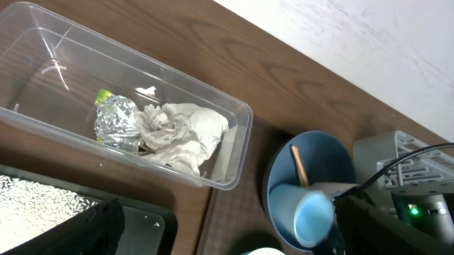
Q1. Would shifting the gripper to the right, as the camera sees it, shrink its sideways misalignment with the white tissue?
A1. no

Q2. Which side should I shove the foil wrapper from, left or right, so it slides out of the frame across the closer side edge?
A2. right

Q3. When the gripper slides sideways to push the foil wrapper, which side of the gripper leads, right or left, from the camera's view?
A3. left

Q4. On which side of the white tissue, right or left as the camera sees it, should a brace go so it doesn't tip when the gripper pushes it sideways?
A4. left

